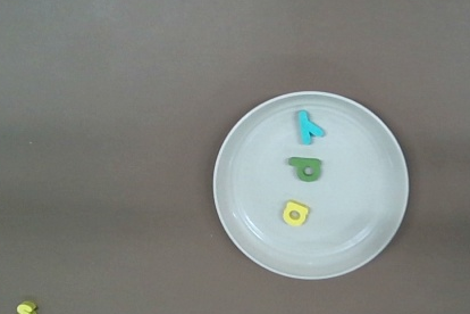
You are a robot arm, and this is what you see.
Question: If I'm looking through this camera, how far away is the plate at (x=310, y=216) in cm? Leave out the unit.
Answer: 47.6

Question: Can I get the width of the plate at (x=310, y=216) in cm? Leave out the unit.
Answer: 19.7

